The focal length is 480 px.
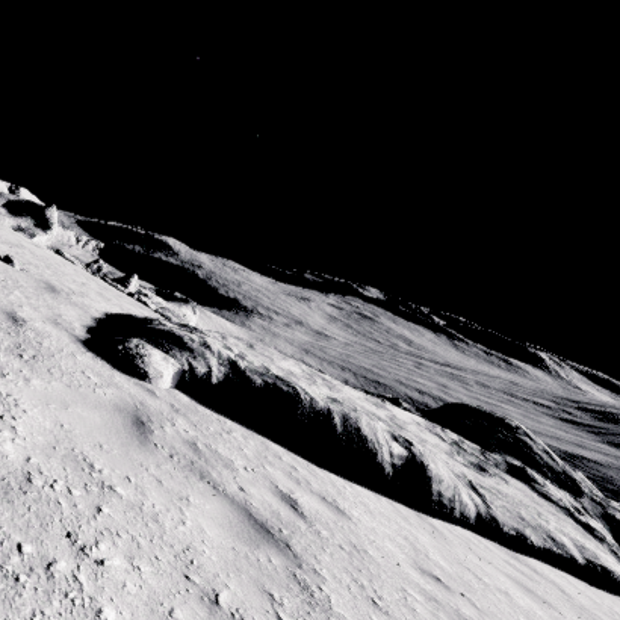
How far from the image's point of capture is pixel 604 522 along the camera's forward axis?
19.1 metres

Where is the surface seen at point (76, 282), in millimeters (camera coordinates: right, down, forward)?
(-6626, -782, 12822)

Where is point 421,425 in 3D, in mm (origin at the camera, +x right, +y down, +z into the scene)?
(3831, 4095, 18855)

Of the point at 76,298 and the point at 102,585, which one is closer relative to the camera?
the point at 102,585

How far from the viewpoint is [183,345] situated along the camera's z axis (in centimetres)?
828

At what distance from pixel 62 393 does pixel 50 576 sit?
252 centimetres

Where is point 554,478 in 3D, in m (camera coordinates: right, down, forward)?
(8.91, 6.19, 20.48)

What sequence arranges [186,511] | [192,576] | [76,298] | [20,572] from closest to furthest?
[20,572] → [192,576] → [186,511] → [76,298]

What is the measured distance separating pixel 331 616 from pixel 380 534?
288cm

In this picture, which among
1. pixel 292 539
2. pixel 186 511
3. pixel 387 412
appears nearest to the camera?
pixel 186 511

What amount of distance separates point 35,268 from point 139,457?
27.6 feet

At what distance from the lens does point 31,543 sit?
102 inches

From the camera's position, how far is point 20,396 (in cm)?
404

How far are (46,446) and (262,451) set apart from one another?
3880mm

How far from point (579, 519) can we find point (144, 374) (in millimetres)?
15931

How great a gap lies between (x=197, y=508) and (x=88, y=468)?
1.02 meters

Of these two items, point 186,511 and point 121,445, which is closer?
point 186,511

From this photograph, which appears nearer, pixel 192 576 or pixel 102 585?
pixel 102 585

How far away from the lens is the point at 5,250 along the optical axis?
10.7 metres

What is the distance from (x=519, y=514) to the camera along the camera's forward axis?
41.9ft

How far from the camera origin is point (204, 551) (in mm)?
3661

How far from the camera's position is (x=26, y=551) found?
2528mm

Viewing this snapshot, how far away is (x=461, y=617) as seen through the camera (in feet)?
18.6
